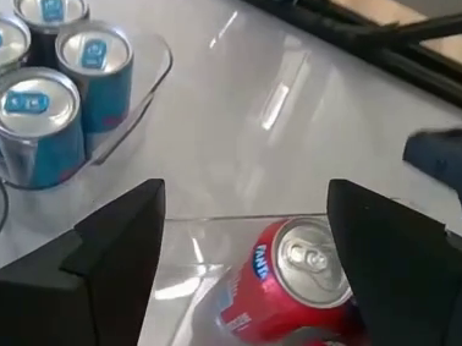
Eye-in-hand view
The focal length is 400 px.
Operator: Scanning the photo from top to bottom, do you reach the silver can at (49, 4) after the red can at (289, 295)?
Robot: no
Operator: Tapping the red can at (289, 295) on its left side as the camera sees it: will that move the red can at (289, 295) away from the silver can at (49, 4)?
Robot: yes
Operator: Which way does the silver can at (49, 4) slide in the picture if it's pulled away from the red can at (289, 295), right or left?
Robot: left
